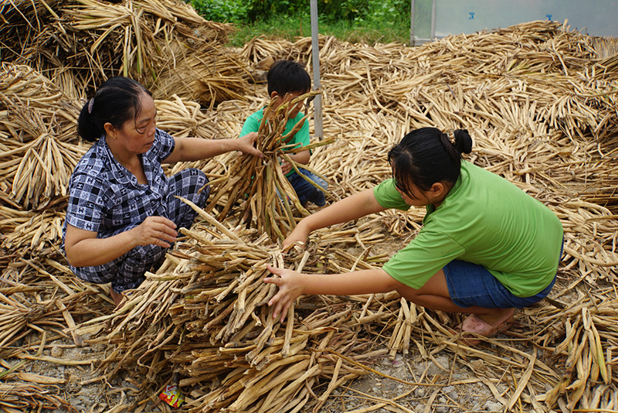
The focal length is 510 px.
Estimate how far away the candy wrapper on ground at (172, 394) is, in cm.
191.2
